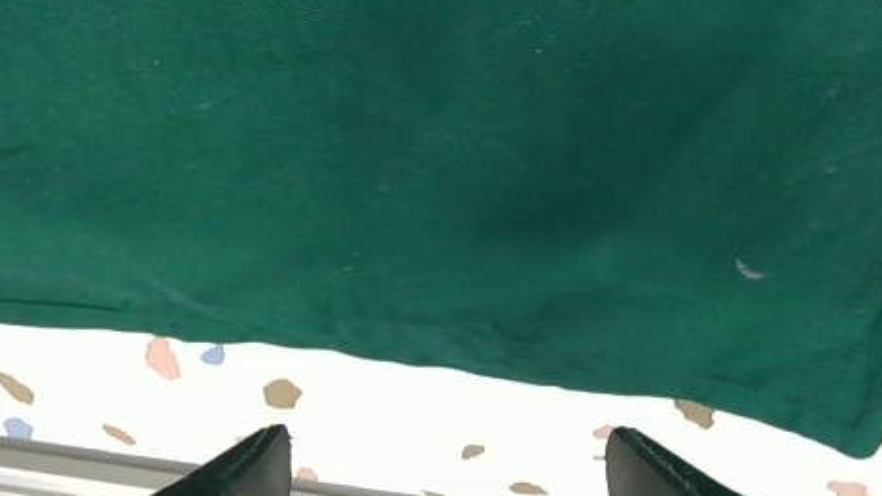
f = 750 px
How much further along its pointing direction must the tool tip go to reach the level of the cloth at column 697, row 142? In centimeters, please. Around 5.0 cm forward.
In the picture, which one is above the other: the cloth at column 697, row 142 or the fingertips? In the picture, the cloth at column 697, row 142 is above the fingertips.
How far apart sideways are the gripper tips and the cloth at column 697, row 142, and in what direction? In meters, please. From here, 0.052 m to the right.
